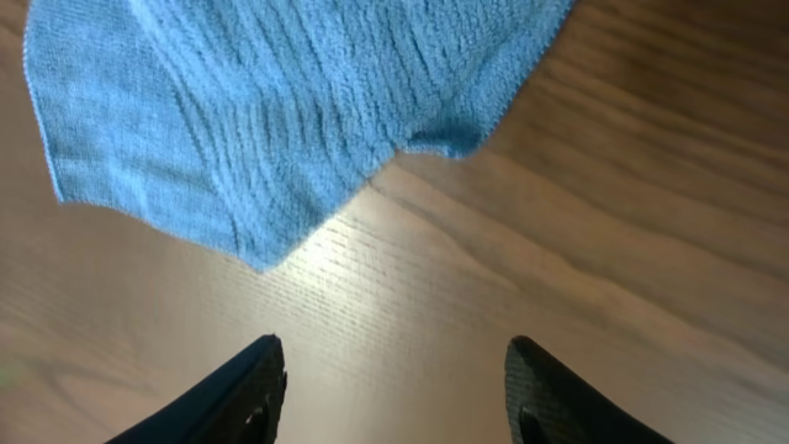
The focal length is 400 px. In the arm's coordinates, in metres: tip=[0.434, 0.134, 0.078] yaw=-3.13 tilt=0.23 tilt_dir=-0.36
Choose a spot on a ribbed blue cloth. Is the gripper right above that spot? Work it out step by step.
Ribbed blue cloth: pixel (228, 106)
Going straight down, the gripper lands at: (433, 234)
Gap right in the image: about -0.085 m
Gap up in the image: about 0.053 m
Image right, in the arm's axes = (cos(yaw), sin(yaw)) = (cos(-3.13), sin(-3.13)) = (-1.000, -0.012)
Image up, in the arm's axes = (-sin(yaw), cos(yaw)) = (0.012, -1.000)
Move = gap right * image right + gap up * image up = -0.085 * (-1.000, -0.012) + 0.053 * (0.012, -1.000) = (0.086, -0.052) m
Target = tip + move = (0.434, 0.134) + (0.086, -0.052) = (0.520, 0.082) m
Distance to move = sqrt(0.086^2 + (-0.052)^2) = 0.100 m
Lined up (within 0.02 m)? 0.100 >= 0.02, so no
